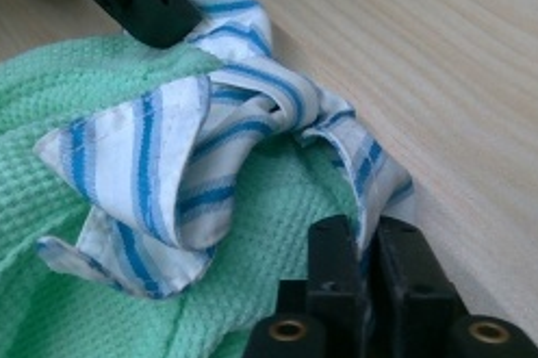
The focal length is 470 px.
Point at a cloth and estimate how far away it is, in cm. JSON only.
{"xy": [150, 157], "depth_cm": 7.4}
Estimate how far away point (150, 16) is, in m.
0.13
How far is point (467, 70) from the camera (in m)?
0.14
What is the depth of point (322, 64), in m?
0.15
